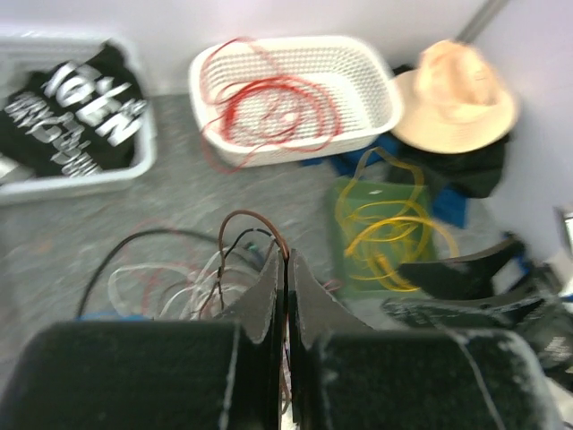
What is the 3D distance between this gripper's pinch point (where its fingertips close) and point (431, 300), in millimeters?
191

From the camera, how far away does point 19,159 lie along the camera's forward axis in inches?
17.09

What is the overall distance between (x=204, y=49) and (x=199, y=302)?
0.446 meters

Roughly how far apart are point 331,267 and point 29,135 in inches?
18.60

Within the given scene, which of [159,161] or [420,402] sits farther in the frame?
[159,161]

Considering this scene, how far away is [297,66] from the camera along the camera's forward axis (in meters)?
0.708

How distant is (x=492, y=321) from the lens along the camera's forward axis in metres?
0.262

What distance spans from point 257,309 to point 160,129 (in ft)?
2.001

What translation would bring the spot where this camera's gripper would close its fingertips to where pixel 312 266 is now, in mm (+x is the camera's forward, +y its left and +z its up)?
(448, -36, -66)

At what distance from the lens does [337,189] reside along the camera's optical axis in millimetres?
607

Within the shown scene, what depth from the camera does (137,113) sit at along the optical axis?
49.7 cm

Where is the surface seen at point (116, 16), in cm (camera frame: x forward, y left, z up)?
(53.1, 26.8, 30.6)

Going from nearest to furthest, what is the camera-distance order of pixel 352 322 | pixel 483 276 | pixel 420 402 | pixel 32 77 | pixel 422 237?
pixel 420 402, pixel 352 322, pixel 483 276, pixel 32 77, pixel 422 237

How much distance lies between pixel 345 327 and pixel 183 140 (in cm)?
61.2

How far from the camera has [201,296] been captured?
521 mm

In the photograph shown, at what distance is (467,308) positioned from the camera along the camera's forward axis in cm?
27.0

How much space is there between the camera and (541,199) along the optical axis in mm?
712

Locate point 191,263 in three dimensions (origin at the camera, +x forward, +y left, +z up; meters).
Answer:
(0.540, 0.155, -0.073)

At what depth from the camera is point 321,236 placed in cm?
62.6

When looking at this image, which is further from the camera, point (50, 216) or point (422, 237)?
point (422, 237)

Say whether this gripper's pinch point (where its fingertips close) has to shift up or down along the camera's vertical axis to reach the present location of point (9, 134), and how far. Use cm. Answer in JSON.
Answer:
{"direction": "up", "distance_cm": 11.9}

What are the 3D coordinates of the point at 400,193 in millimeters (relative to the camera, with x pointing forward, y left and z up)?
(660, -205, 44)

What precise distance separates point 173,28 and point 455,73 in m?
0.530

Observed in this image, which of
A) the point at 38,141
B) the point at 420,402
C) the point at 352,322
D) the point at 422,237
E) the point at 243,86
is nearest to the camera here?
the point at 420,402

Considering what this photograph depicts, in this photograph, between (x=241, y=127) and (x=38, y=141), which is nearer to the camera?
(x=38, y=141)

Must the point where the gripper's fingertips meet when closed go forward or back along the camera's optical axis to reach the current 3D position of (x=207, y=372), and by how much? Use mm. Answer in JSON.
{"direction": "back", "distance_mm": 118}

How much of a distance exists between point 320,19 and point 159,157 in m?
0.391
